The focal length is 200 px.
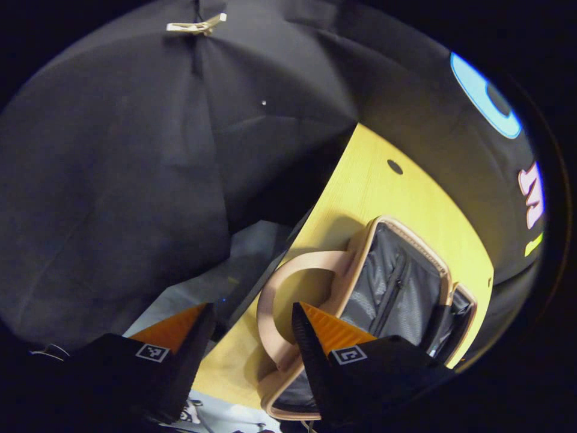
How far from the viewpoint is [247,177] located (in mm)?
552

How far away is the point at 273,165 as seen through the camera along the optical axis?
57.5 centimetres

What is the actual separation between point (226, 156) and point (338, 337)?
45.3cm

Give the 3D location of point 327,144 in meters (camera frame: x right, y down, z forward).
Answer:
(0.135, -0.269, 0.600)

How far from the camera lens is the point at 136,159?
0.223 meters

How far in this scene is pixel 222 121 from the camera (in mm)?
338

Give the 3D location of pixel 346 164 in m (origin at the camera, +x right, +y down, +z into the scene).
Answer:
(0.128, -0.126, 0.395)

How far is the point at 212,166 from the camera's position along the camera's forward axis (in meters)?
0.370

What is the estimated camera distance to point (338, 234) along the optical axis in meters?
0.294

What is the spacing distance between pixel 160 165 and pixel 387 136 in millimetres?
623

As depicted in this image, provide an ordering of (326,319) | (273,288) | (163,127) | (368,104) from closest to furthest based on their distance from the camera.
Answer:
(326,319)
(273,288)
(163,127)
(368,104)

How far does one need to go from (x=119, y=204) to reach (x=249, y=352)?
1.049 feet

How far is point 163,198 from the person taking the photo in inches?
12.20

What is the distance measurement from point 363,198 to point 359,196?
1.2cm

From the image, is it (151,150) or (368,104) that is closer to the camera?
(151,150)

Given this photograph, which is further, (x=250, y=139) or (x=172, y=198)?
(x=250, y=139)

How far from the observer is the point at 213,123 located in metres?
0.327

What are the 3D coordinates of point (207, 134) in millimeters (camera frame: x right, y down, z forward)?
(-145, -175, 309)

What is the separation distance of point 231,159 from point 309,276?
14.33 inches

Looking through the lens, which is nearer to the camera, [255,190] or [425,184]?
[425,184]

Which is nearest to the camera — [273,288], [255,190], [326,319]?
[326,319]

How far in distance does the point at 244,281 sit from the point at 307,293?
69.0 centimetres

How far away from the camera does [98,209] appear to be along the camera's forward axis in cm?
19.4
